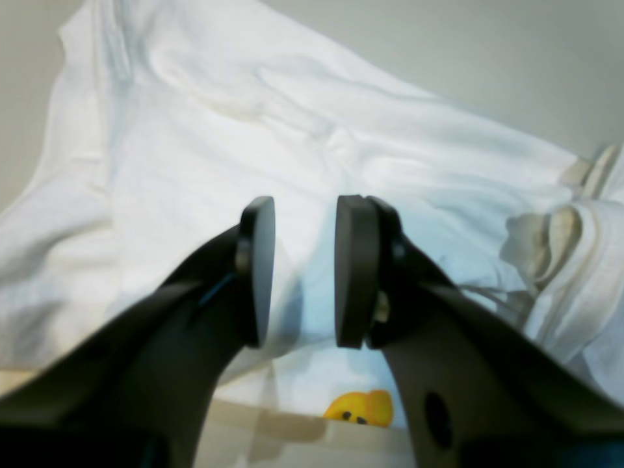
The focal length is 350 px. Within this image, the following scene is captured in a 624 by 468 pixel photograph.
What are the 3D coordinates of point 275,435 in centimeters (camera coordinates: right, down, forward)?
(-1.7, 9.6, 16.8)

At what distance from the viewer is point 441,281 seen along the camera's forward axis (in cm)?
8.1

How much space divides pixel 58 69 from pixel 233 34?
9.4cm

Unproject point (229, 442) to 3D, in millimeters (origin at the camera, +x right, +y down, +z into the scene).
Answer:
(-39, 98, 165)

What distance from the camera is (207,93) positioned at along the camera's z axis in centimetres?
19.7

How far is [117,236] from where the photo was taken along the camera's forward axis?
0.580 feet

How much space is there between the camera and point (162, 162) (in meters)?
0.19

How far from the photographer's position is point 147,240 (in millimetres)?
178

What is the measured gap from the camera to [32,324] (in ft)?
0.54

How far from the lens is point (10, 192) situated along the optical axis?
17.4cm

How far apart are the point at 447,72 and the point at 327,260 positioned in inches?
5.72

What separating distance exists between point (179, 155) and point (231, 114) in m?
0.04

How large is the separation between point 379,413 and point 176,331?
0.456 feet

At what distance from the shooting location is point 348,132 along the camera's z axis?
0.20m

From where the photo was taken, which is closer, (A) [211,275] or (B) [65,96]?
(A) [211,275]

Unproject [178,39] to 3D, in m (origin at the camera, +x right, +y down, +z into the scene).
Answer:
(-0.075, -0.109, 0.201)

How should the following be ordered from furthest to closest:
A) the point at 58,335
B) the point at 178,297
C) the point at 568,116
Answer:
the point at 568,116, the point at 58,335, the point at 178,297

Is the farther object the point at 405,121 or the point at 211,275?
the point at 405,121

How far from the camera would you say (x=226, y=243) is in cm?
9.2

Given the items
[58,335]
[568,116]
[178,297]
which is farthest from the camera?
[568,116]

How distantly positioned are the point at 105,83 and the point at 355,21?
0.15 meters

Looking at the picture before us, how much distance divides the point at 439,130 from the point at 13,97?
23.2cm
